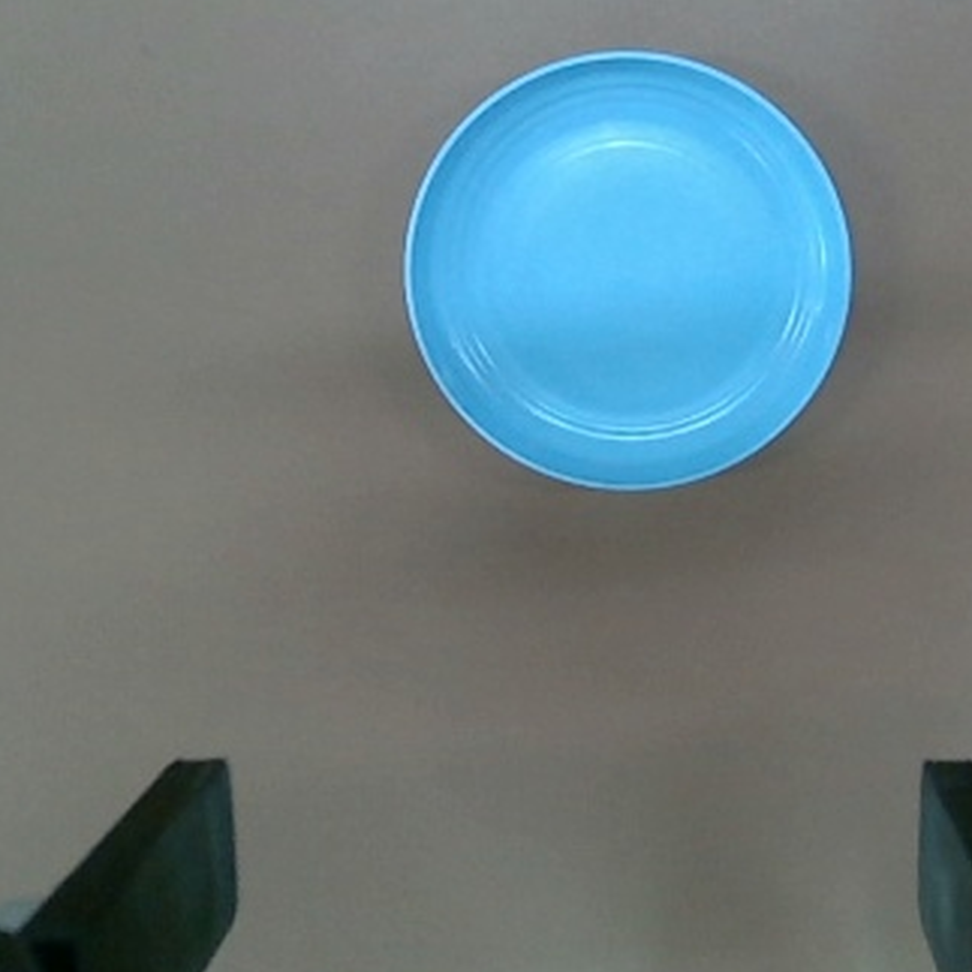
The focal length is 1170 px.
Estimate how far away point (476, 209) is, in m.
0.524
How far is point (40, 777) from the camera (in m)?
0.601
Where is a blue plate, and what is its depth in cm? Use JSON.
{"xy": [627, 257], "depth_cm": 53.5}
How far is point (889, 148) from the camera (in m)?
0.529
